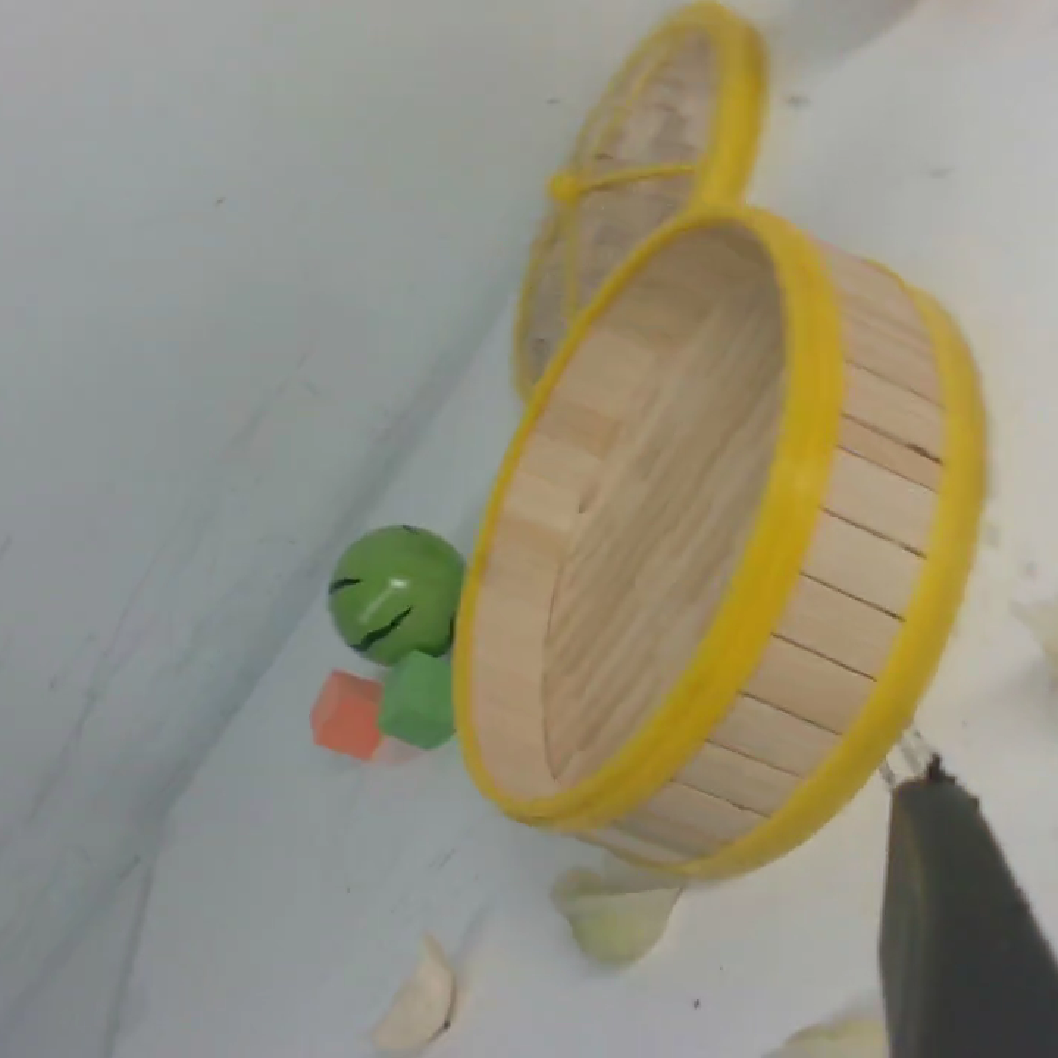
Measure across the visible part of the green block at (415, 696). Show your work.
True span ≈ 4.8 cm
Edges: (415, 653), (415, 745)
Span in the image = 745 − 653 = 92 px
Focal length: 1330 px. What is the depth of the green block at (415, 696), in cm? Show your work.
Distance from the camera = focal length × true span ÷ span in the image = 1330 × 4.8 ÷ 92 = 69.4 cm
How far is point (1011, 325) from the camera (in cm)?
39.6
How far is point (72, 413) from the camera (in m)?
0.91
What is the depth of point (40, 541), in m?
0.98
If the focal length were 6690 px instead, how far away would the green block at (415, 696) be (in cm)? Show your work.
Distance from the camera = focal length × true span ÷ span in the image = 6690 × 4.8 ÷ 92 = 349.0 cm
